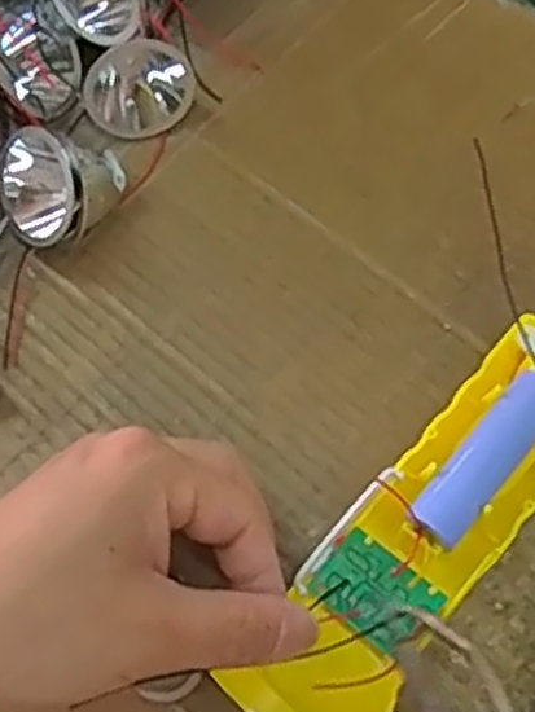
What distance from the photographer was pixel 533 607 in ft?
1.04

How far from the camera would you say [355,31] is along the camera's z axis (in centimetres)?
39.8

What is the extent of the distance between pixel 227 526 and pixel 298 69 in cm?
20.3

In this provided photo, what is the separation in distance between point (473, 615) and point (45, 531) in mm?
145

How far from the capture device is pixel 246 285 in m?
0.37

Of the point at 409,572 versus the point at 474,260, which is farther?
the point at 474,260

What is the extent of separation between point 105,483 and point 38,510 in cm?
1.9

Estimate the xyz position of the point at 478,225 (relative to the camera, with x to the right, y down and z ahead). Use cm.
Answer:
(7.9, -4.9, 36.6)

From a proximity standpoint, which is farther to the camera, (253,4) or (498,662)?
(253,4)

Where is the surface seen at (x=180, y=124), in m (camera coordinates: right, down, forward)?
(-0.035, -0.094, 0.390)

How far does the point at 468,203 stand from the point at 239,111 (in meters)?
0.10

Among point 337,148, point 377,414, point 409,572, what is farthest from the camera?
point 337,148

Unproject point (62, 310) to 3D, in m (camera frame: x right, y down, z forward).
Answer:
(-0.078, -0.018, 0.367)

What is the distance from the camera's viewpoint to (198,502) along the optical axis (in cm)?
27.5

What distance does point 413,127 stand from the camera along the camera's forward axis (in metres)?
0.38

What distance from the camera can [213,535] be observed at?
0.28m

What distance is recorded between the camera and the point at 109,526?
25.4cm

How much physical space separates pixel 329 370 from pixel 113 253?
0.316 feet

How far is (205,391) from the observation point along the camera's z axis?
1.156 feet

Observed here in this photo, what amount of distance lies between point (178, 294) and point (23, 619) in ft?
0.51

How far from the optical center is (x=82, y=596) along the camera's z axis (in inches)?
9.67

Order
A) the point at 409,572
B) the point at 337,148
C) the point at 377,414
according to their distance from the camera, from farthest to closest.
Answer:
1. the point at 337,148
2. the point at 377,414
3. the point at 409,572

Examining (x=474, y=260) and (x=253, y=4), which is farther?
(x=253, y=4)
